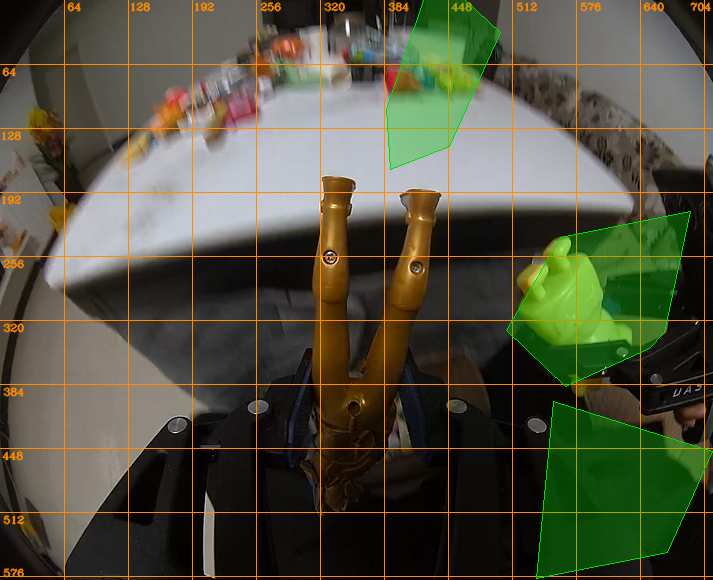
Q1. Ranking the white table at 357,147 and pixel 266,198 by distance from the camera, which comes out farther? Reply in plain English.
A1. In terms of distance to the camera, between the white table at 357,147 and pixel 266,198 the larger belongs to the white table at 357,147.

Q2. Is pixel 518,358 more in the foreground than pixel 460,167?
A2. No.

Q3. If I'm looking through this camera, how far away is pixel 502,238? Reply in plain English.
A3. Judging by eye, pixel 502,238 is 0.214 meters from the camera.

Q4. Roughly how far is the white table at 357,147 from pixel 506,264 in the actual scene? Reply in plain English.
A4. As the crow flies, the white table at 357,147 to pixel 506,264 is 0.210 meters.

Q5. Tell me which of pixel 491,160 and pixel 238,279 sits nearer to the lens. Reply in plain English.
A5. Weighing pixel 491,160 against pixel 238,279 for camera distance, the nearer is pixel 238,279.

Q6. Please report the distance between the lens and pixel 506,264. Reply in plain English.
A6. From the viewpoint of this photo, pixel 506,264 is 0.286 meters away.

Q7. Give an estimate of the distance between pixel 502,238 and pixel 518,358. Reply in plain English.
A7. From pixel 502,238 to pixel 518,358 it is 0.297 meters.

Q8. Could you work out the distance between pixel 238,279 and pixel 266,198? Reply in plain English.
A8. distance from pixel 238,279 to pixel 266,198 is roughly 0.065 meters

